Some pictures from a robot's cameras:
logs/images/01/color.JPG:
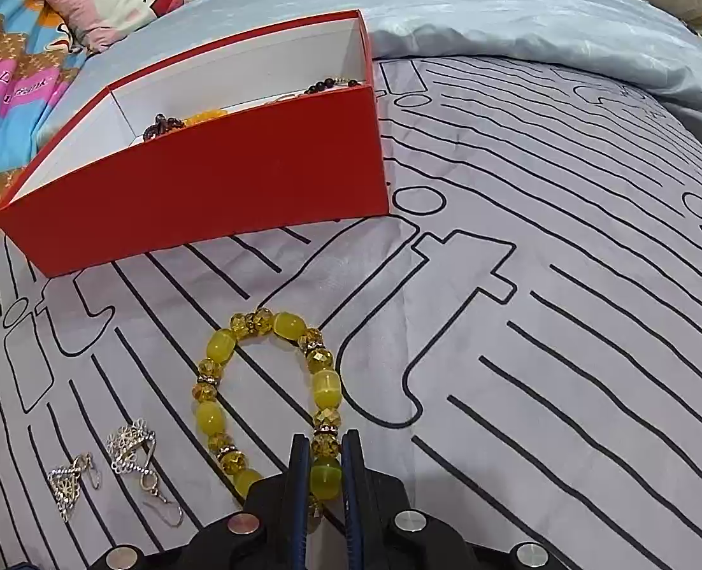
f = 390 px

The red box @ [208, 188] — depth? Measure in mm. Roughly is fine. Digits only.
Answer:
169
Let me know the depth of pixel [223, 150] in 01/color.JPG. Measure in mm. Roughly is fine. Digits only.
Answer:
154
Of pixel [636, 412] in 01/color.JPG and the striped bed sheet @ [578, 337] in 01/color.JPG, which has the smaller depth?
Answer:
pixel [636, 412] in 01/color.JPG
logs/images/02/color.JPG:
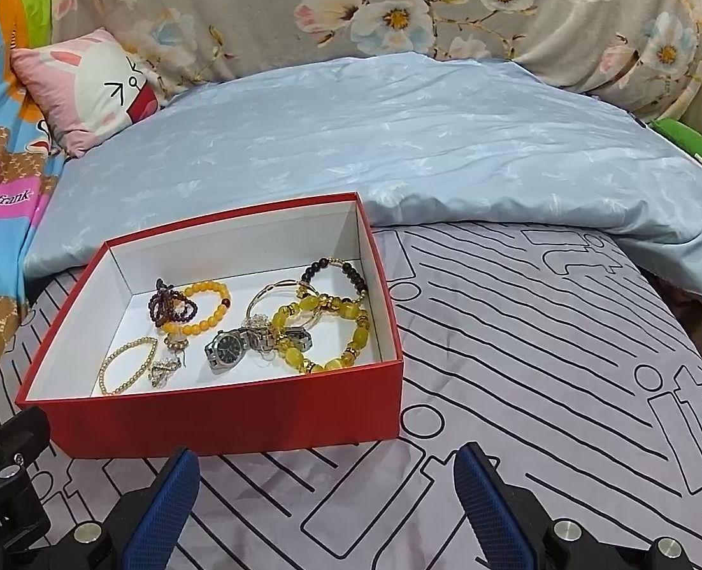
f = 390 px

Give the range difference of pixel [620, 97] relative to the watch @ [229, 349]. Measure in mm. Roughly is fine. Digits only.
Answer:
599
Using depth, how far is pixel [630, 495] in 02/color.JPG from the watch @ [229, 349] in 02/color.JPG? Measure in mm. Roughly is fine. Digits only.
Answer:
278
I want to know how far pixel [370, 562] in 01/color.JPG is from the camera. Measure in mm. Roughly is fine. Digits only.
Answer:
62
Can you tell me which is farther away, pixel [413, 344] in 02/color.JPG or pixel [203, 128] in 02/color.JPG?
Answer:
pixel [203, 128] in 02/color.JPG
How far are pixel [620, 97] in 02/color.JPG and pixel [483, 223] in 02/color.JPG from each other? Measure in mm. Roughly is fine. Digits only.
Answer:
955
